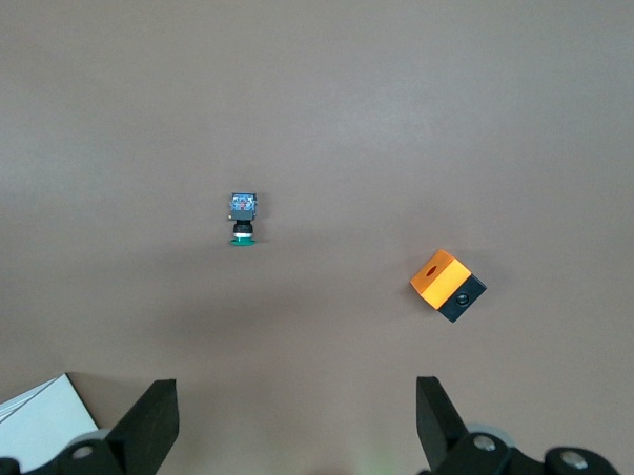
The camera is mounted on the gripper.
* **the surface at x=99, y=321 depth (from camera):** 26 in.
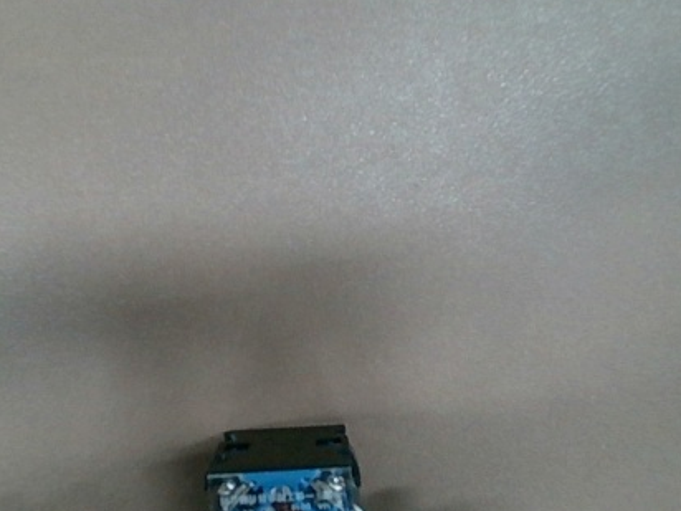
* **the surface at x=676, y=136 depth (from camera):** 6 in.
